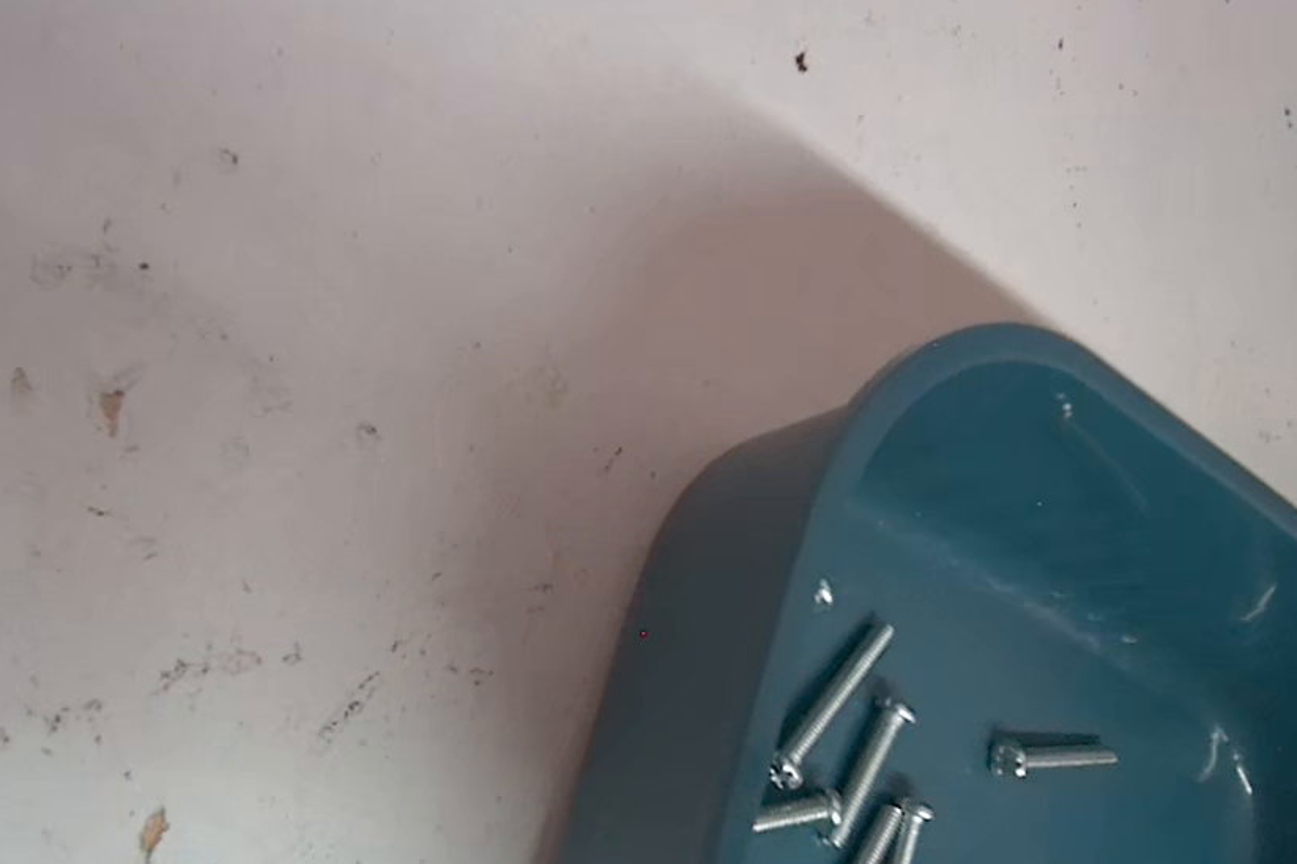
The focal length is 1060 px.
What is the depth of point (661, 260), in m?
0.211
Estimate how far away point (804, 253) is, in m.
0.230
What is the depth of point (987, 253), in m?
0.259
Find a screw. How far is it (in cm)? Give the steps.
Location: (864, 656)
Edges: (776, 787), (878, 623)
Size in pixels = sqrt((878 - 776)^2 + (787 - 623)^2) = 193 px
True size: about 4.2 cm
Distance = focal length * true size / size in pixels = 1060 * 4.2 / 193 = 23.1 cm
